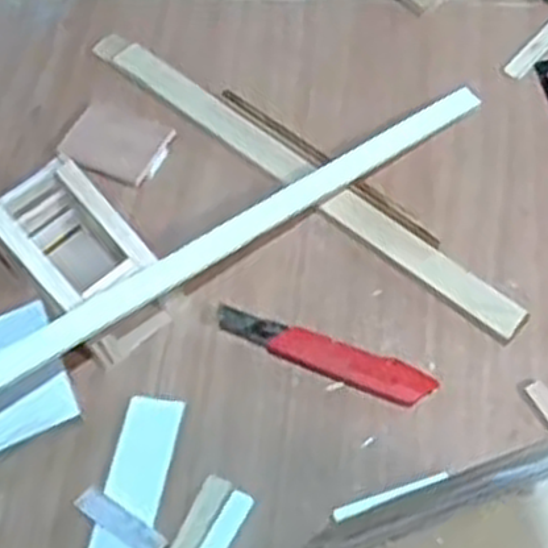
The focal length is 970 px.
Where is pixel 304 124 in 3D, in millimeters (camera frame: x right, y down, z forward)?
(29, -140, 907)

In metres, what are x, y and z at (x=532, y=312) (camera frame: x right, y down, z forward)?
(0.213, 0.033, 0.790)

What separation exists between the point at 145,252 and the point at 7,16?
391 millimetres

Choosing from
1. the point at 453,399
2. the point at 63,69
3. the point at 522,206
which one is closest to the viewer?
the point at 453,399

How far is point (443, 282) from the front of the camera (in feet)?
2.646

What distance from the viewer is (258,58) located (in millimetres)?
958

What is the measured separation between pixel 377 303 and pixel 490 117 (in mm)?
218

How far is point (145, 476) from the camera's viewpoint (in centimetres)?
76.1

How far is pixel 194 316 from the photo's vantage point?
83.1cm

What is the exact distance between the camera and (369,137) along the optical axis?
89.1 centimetres

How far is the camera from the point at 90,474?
0.782 meters

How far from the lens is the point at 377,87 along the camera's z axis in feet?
3.054

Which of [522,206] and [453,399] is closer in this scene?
[453,399]

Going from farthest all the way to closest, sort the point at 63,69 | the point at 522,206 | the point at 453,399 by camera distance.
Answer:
the point at 63,69 > the point at 522,206 > the point at 453,399

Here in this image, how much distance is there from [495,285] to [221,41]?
1.250ft

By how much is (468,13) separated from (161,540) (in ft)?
1.902

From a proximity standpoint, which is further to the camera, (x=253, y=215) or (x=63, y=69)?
(x=63, y=69)

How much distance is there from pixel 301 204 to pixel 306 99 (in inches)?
5.47

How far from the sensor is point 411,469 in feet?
2.421

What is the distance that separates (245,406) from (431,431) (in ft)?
0.480

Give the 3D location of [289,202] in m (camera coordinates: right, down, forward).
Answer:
(0.013, -0.062, 0.838)

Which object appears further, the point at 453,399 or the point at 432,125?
the point at 432,125

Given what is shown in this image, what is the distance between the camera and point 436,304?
80.1cm
